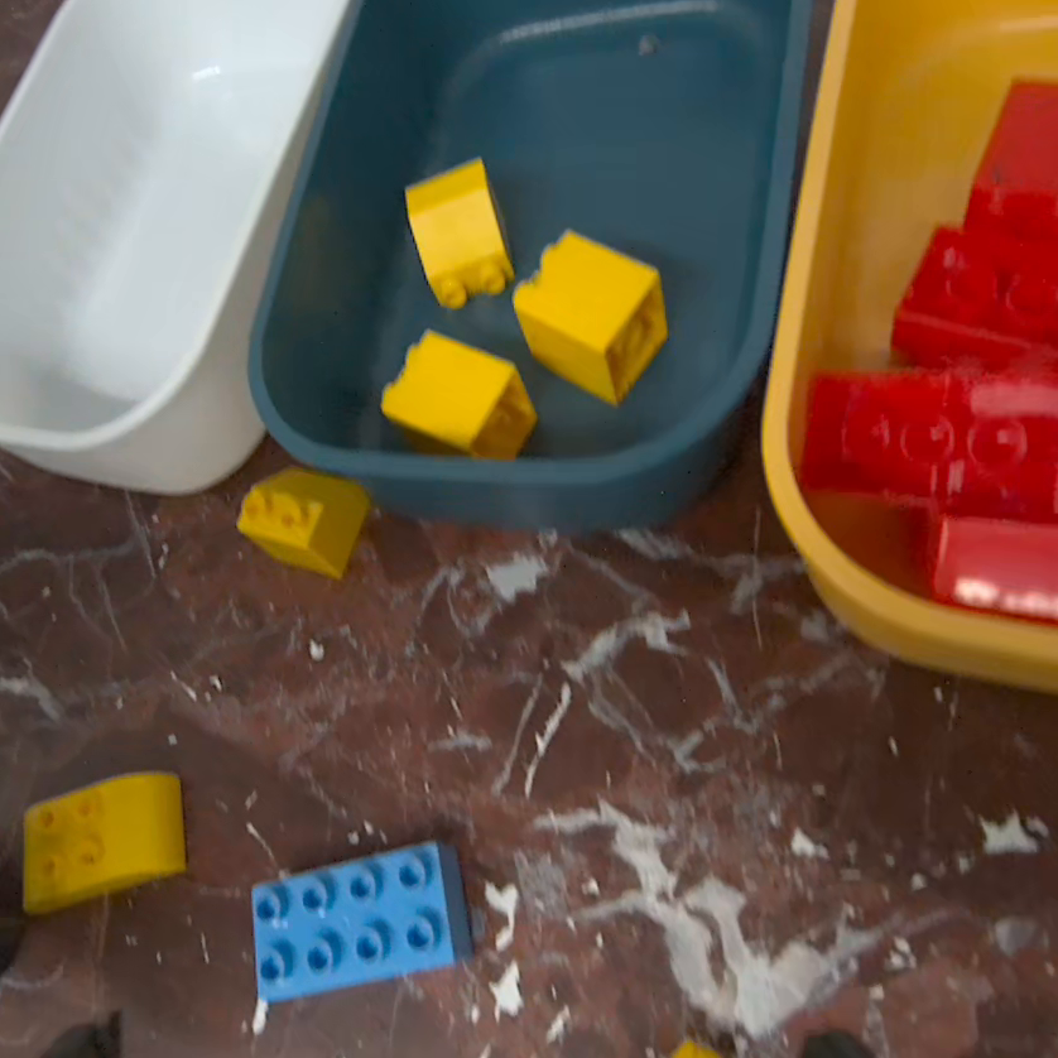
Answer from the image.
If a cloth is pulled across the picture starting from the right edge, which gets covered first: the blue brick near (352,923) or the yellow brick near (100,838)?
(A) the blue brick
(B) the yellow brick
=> (A)
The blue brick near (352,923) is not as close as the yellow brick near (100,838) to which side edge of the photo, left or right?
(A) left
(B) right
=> (A)
